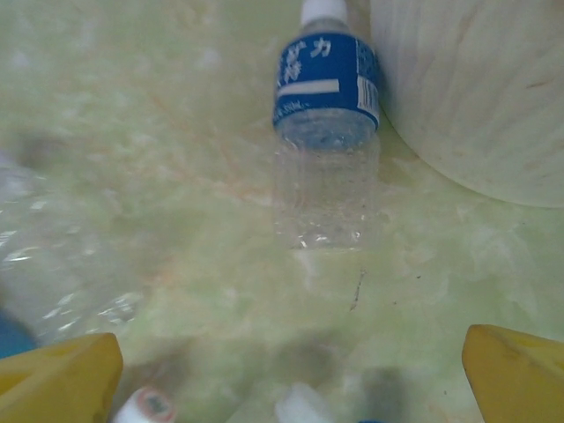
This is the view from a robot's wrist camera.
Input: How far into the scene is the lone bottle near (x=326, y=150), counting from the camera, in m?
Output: 0.237 m.
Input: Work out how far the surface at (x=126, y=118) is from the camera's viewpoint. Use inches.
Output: 10.8 in.
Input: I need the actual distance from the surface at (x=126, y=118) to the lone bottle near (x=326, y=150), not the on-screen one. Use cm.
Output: 16.4 cm.
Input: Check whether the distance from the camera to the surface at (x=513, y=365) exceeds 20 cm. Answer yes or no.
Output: No.
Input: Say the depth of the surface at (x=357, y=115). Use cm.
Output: 18.6 cm.
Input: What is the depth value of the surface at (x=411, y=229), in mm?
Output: 221 mm.
